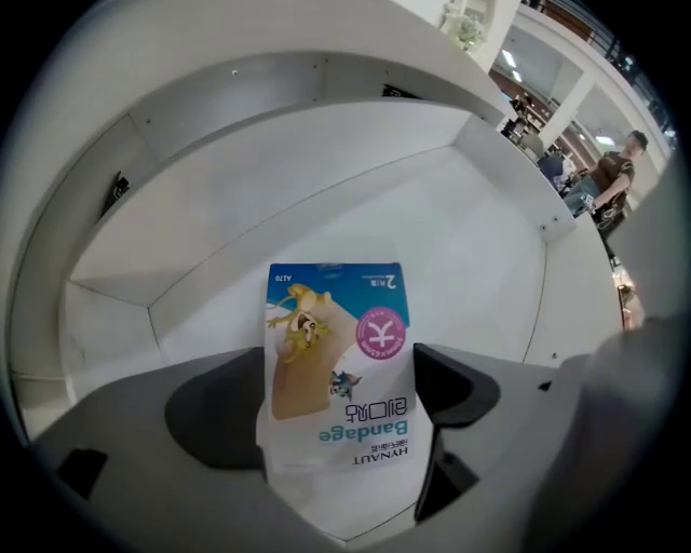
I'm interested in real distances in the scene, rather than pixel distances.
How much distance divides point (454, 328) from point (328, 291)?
0.351 feet

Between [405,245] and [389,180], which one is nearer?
[405,245]

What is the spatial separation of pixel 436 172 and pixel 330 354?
250mm

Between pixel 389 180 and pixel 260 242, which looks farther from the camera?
pixel 389 180

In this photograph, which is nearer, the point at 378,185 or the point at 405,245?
the point at 405,245

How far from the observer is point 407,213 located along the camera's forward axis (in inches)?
5.84

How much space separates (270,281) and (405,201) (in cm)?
14.7

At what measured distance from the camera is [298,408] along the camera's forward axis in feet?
0.231

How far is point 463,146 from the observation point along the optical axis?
22.5 cm

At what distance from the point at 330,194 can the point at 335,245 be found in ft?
0.176

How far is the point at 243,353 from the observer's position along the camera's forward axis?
0.206ft

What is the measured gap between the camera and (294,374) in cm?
7.7

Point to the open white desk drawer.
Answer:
(269, 193)

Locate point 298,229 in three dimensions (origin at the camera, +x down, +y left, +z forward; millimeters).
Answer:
(-36, 36, 129)

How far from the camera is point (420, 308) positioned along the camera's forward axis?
11.7 centimetres

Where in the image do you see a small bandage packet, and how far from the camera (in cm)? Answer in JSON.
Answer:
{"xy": [336, 368], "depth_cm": 8.0}

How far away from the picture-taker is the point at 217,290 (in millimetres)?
107

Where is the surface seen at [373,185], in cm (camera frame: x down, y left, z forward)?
(-9.2, -3.1, 15.5)

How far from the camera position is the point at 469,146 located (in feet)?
0.718
